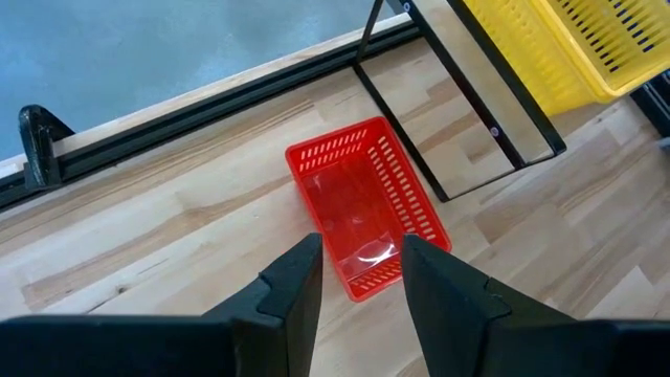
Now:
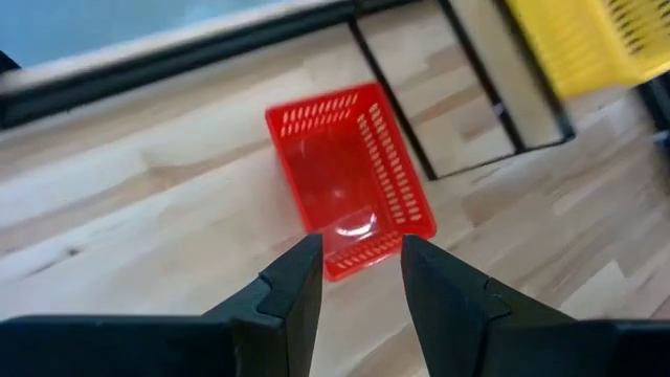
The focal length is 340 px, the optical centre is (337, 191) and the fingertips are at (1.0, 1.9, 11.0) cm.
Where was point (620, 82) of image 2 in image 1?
[597, 99]
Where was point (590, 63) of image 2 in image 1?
[569, 85]
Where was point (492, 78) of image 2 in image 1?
[484, 104]
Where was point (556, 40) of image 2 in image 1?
[537, 67]
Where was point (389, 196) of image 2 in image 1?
[404, 219]
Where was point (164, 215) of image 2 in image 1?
[200, 251]
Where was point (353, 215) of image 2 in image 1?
[373, 242]
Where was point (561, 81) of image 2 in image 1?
[547, 102]
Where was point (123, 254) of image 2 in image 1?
[165, 290]
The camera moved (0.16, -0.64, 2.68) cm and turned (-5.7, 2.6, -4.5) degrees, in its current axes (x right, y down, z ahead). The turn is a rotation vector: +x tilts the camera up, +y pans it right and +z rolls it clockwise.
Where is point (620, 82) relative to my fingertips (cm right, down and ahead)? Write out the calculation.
Same point in image 1: (597, 99)
Lens distortion: small
With the camera's turn undone = (597, 99) rotated by (5.7, -2.6, 4.5) degrees = (588, 86)
Shift in x = 588 - 620 = -32 px
Pixels from centre = 588 - 337 = 251 px
Depth = (focal length * move right - pixels from centre * move ahead) / shift = (340 * 0.16 - 251 * 2.68) / (-32) = (54.4 - 672.68) / (-32) = -618.28 / (-32) = 19.3 cm
Right of the camera ≈ 16.3 cm
Down from the camera ≈ -6.3 cm
Offset = (right, down, depth) - fingertips = (16.3, -6.3, 19.3) - (1.0, 1.9, 11.0) = (15.3, -8.2, 8.3) cm
Is that point where the fingertips would close? no
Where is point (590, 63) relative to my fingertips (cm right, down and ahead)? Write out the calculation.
Same point in image 1: (569, 85)
Lens distortion: small
With the camera's turn undone = (569, 85) rotated by (5.7, -2.6, 4.5) degrees = (563, 69)
Shift in x = 563 - 590 = -27 px
Pixels from centre = 563 - 337 = 226 px
Depth = (focal length * move right - pixels from centre * move ahead) / shift = (340 * 0.16 - 226 * 2.68) / (-27) = (54.4 - 605.68) / (-27) = -551.28 / (-27) = 20.4 cm
Right of the camera ≈ 15.4 cm
Down from the camera ≈ -7.8 cm
Offset = (right, down, depth) - fingertips = (15.4, -7.8, 20.4) - (1.0, 1.9, 11.0) = (14.4, -9.7, 9.4) cm
Is that point where the fingertips would close? no
